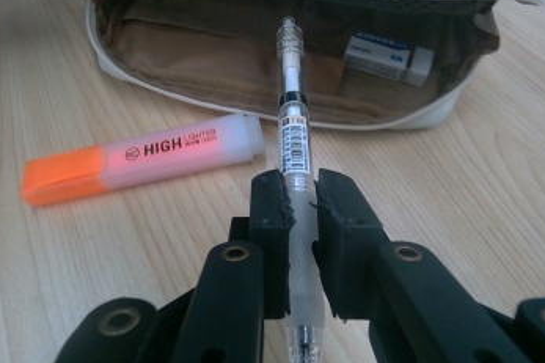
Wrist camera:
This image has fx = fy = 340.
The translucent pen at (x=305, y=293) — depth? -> I'd estimate 8.5 cm.
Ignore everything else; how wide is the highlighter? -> I'd say 2.2 cm.
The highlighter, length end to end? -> Around 11.8 cm long.
